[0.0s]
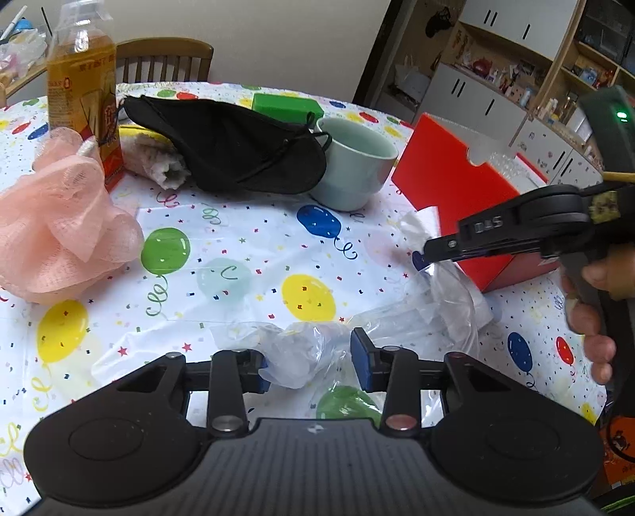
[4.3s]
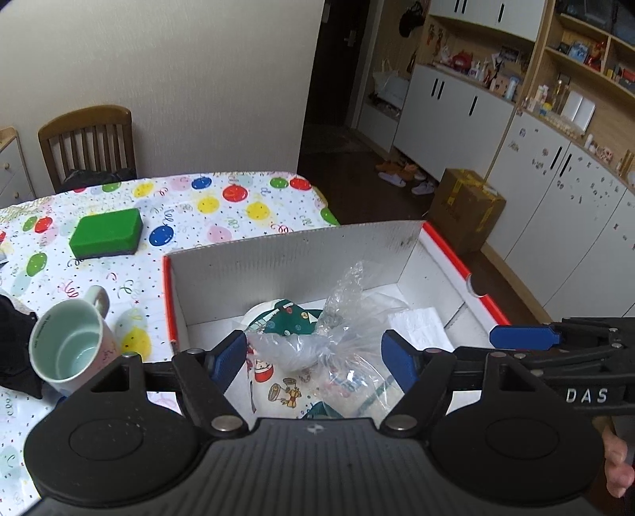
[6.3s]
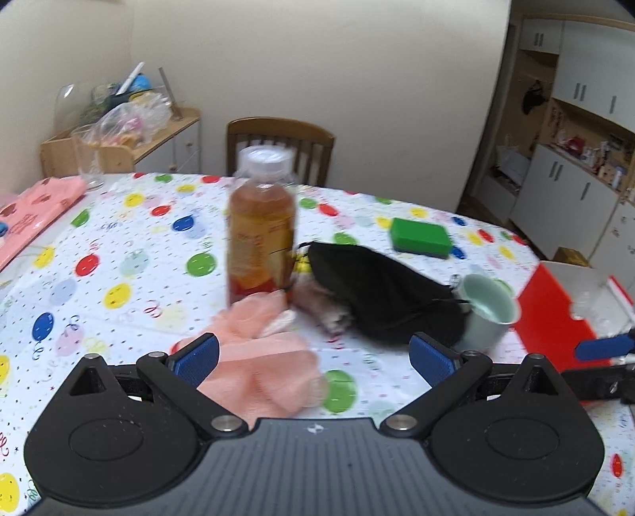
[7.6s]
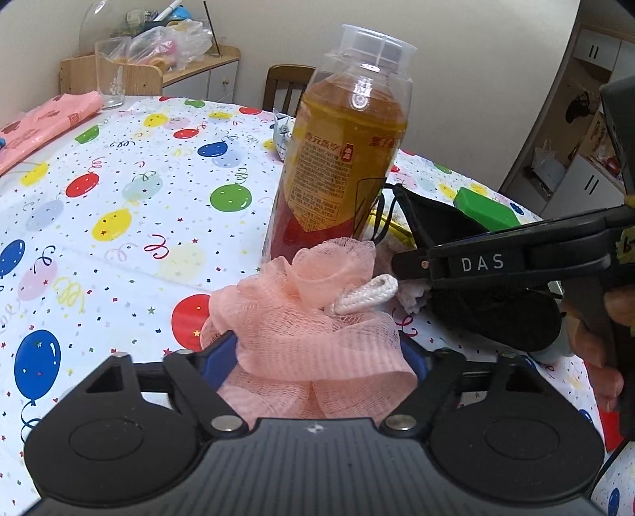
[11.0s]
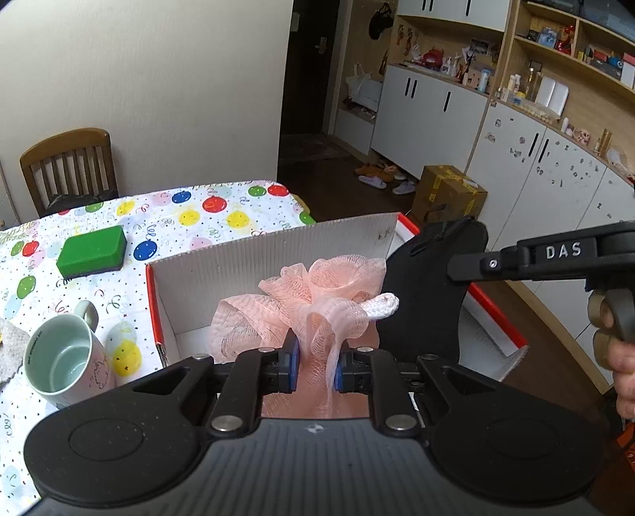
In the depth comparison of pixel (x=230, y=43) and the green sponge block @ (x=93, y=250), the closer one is the green sponge block @ (x=93, y=250).
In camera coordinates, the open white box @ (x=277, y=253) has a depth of 28.1 centimetres.
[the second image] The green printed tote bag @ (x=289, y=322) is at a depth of 27.1 centimetres.
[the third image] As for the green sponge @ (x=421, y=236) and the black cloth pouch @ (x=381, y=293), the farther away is the green sponge.
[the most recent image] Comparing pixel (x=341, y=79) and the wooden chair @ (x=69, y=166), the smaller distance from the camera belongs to the wooden chair @ (x=69, y=166).
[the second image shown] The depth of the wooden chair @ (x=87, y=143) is 82.2 centimetres.
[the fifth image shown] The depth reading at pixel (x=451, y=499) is 3.4 centimetres.
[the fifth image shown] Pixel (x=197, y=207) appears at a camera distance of 46.3 centimetres.
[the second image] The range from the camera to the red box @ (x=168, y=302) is 19.1 centimetres.
